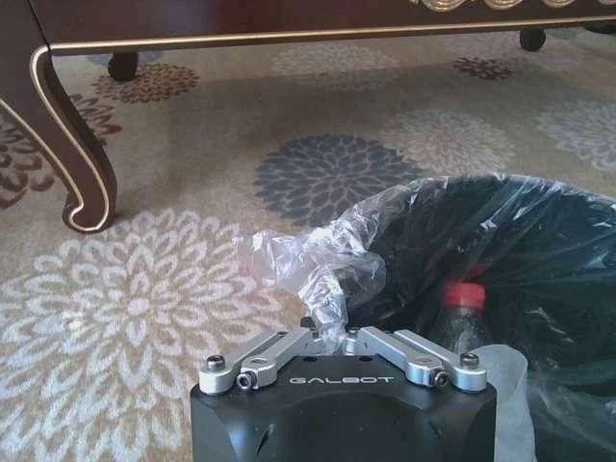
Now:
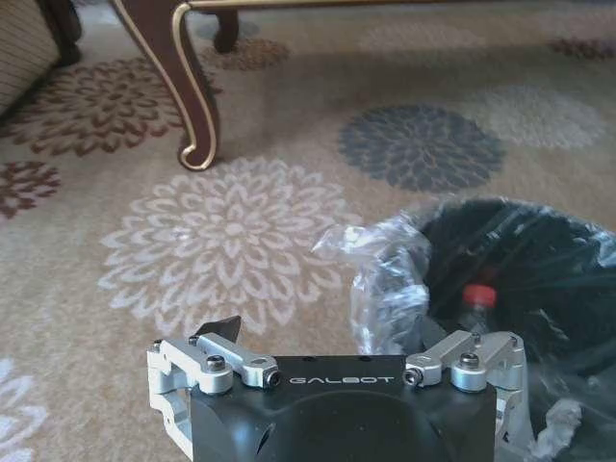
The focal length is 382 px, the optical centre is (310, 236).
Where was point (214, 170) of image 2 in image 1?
[112, 230]
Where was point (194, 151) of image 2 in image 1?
[83, 212]
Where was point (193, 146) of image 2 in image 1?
[81, 207]
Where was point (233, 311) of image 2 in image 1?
[140, 421]
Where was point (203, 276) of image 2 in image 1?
[101, 377]
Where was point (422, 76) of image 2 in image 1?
[338, 102]
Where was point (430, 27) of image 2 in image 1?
[342, 48]
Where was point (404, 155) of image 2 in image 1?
[327, 194]
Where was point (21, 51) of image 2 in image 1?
out of view
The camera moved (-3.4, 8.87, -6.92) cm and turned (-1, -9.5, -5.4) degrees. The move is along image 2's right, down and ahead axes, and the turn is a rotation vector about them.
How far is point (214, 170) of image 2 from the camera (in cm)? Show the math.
Same point in image 1: (112, 230)
Lens distortion: small
Corrected for the turn = (112, 230) rotated by (1, 9.5, 5.4) degrees = (188, 209)
Shift in y = 209 - 170 = 39 px
Pixels from centre = 209 - 236 = -27 px
Depth = (focal length · move down - pixels from centre · move ahead) / shift = (382 · 8.87 - (-27) · (-6.92)) / 39 = (3388.34 - 186.84) / 39 = 3201.5 / 39 = 82.1 cm
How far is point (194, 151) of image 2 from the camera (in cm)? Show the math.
Same point in image 1: (83, 212)
Lens distortion: small
Corrected for the turn = (83, 212) rotated by (1, 9.5, 5.4) degrees = (165, 191)
Shift in y = 191 - 151 = 40 px
Pixels from centre = 191 - 236 = -45 px
Depth = (focal length · move down - pixels from centre · move ahead) / shift = (382 · 8.87 - (-45) · (-6.92)) / 40 = (3388.34 - 311.4) / 40 = 3076.94 / 40 = 76.9 cm
